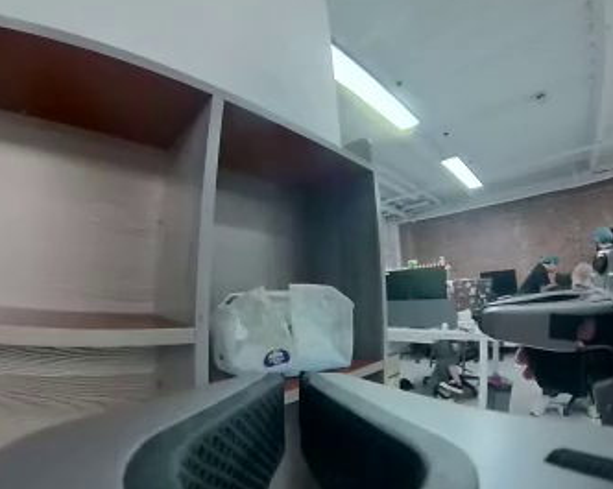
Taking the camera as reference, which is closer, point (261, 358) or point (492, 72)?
point (261, 358)

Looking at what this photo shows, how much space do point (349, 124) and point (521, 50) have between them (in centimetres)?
189.2

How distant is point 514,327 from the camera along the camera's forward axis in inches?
6.58

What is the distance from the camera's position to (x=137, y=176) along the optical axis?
30.3cm

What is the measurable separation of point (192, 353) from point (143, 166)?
0.237m

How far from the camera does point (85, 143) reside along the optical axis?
0.261 metres

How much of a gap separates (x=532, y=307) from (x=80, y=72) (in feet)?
1.358

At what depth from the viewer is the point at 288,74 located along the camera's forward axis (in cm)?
55.1

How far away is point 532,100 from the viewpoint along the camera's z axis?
7.637 feet

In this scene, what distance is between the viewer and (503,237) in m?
4.118

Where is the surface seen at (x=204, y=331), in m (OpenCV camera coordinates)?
(-0.083, 0.072, 0.214)

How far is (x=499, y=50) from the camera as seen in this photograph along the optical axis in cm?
183.6

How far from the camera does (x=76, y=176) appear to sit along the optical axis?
0.253 meters

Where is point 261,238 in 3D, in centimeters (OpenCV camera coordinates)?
(-7.0, -0.9, 42.4)

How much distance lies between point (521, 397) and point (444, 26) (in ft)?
12.265

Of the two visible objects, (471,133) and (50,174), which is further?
(471,133)

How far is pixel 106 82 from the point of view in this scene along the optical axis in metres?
0.206

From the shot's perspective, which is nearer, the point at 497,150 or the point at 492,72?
the point at 492,72

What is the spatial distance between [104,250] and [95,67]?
0.629 ft

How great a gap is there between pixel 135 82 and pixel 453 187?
5080mm

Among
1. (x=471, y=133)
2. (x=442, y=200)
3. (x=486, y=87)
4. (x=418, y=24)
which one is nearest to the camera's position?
(x=418, y=24)

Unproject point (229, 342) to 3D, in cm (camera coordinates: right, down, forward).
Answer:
(-8.2, 10.5, 28.4)

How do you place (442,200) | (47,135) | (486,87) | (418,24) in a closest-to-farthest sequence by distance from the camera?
(47,135) → (418,24) → (486,87) → (442,200)
